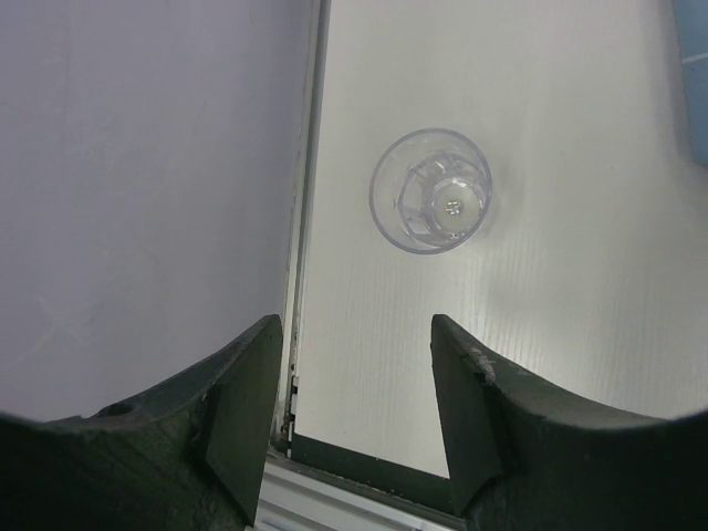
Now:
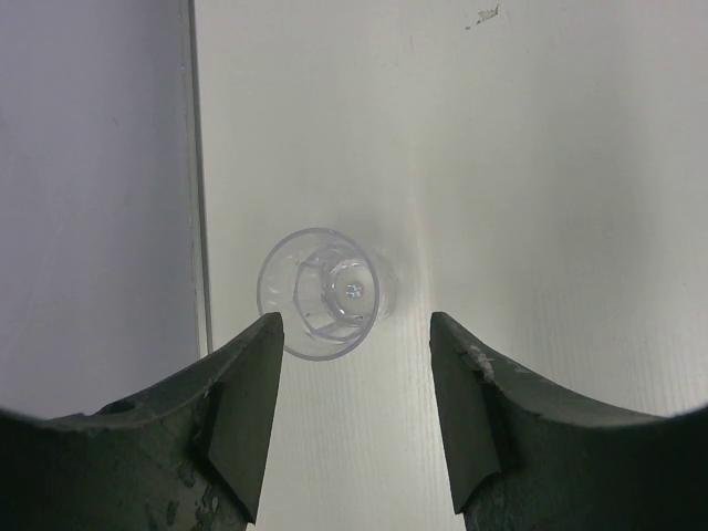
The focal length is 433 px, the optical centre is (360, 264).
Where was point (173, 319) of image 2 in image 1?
[273, 218]
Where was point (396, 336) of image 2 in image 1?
[487, 258]
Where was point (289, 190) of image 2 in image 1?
[403, 105]
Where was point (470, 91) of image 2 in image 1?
[613, 15]
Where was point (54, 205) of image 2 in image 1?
[195, 87]
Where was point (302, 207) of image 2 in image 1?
[414, 123]
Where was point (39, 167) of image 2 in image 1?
[188, 50]
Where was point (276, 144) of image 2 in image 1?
[397, 58]
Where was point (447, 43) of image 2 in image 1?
out of view
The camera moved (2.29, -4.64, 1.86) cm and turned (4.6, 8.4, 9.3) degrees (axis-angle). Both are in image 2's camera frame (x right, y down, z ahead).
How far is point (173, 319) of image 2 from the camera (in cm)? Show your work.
In image 1: (273, 218)
Lens distortion: small
With the camera's turn undone = (273, 218) rotated by (-4.6, -8.4, -9.3) degrees = (201, 272)
Shift in y = 272 - 319 = -47 px
Pixels from centre = 272 - 264 = 8 px
Depth = (focal length × move down - pixels from centre × move ahead) / shift = (433 × (-4.64) - 8 × 1.86) / (-47) = (-2009.12 - 14.88) / (-47) = -2024 / (-47) = 43.1 cm
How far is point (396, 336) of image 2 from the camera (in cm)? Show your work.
In image 1: (487, 258)
Lens distortion: small
With the camera's turn undone = (487, 258) rotated by (-4.6, -8.4, -9.3) degrees = (421, 278)
Shift in y = 278 - 336 = -58 px
Pixels from centre = 278 - 264 = 14 px
Depth = (focal length × move down - pixels from centre × move ahead) / shift = (433 × (-4.64) - 14 × 1.86) / (-58) = (-2009.12 - 26.04) / (-58) = -2035.16 / (-58) = 35.1 cm
